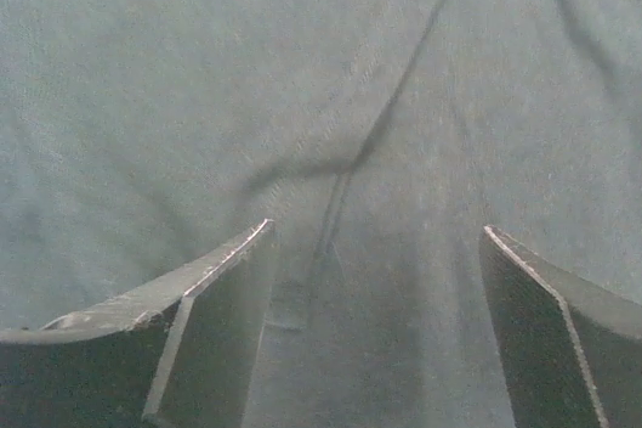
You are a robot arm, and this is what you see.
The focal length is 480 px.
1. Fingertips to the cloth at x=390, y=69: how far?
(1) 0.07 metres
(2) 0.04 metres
1
